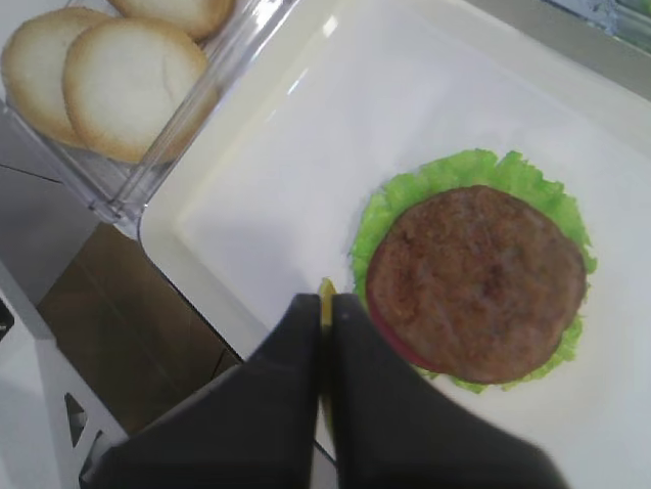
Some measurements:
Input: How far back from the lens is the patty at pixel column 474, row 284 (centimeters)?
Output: 23.0 cm
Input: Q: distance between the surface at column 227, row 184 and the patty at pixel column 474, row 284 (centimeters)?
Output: 18.0 cm
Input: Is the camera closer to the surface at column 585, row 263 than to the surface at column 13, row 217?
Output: Yes
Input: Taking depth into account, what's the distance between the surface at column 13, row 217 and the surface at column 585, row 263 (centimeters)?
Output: 124.2 cm
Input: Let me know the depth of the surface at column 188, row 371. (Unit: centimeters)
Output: 120.4 cm
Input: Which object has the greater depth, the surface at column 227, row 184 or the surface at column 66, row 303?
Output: The surface at column 66, row 303
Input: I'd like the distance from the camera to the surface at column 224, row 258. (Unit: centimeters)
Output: 32.7 cm
